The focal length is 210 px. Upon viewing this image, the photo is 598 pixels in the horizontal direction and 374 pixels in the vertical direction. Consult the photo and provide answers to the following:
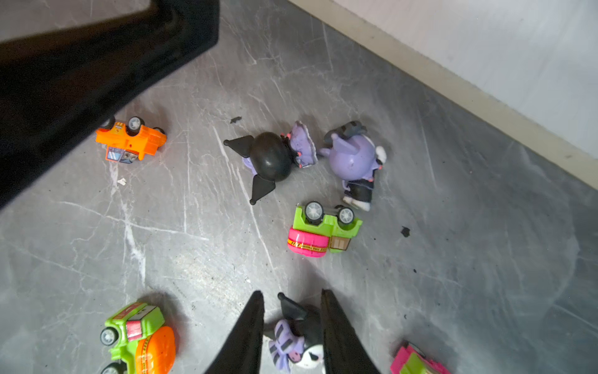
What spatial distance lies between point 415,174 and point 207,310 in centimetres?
19.8

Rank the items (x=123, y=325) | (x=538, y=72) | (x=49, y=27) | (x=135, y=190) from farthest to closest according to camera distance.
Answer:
(x=49, y=27) → (x=135, y=190) → (x=123, y=325) → (x=538, y=72)

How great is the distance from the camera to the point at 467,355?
156 mm

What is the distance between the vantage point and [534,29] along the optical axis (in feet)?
0.375

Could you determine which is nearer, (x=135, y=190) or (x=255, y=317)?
(x=255, y=317)

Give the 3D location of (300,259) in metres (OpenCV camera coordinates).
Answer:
(0.007, 0.060, 0.170)

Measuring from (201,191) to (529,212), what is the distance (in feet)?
0.872

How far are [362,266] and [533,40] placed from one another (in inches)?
6.42

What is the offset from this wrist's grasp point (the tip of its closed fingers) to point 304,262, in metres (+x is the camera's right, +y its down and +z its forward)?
(0.011, 0.011, 0.075)

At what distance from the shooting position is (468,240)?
0.165 metres

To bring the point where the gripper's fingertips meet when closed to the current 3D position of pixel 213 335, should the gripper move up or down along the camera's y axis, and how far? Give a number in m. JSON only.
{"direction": "down", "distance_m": 0.064}

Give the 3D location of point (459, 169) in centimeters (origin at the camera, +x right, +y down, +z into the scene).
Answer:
(13.7, -0.9, 17.1)

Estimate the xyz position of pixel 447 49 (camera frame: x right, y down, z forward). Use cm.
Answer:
(8.6, -6.8, 11.5)

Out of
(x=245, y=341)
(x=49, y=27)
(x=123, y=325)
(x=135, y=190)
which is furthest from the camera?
(x=49, y=27)

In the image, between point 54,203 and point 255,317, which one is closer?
point 255,317

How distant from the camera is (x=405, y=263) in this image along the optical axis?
0.165 metres

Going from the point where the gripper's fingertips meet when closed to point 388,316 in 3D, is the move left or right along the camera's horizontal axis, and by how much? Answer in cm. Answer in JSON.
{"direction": "right", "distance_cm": 7.6}

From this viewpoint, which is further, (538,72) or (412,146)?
(412,146)

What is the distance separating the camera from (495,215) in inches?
6.55

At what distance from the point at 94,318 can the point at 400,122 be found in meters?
0.296

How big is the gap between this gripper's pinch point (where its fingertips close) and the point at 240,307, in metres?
0.094

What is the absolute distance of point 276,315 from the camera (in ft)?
0.543

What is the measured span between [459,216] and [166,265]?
0.790 feet

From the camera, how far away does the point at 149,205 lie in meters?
0.180

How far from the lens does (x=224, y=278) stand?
170mm

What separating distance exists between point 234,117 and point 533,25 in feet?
0.649

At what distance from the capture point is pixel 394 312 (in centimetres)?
16.2
